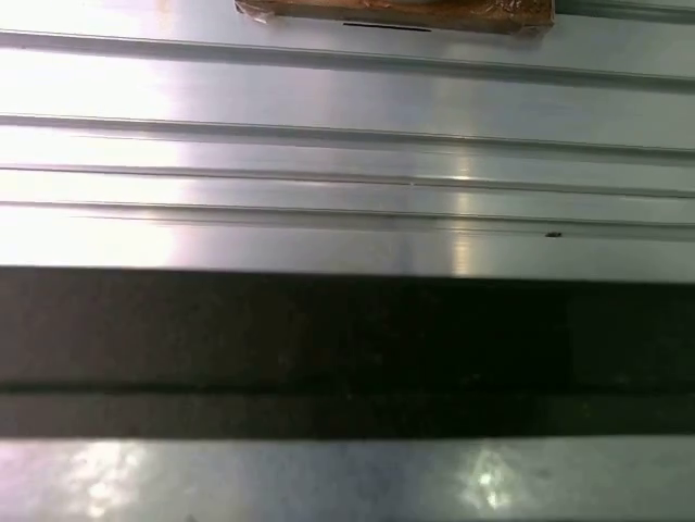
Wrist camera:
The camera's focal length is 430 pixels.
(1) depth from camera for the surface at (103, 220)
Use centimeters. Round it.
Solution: Estimated at 20 centimeters.
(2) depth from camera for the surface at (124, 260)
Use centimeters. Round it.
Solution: Estimated at 20 centimeters.
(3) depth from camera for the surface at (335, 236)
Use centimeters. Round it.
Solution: Estimated at 21 centimeters.
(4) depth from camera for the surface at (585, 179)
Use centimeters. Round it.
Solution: Estimated at 22 centimeters.
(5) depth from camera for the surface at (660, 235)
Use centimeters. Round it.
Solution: Estimated at 23 centimeters.
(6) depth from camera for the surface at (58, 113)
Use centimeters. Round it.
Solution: Estimated at 20 centimeters.
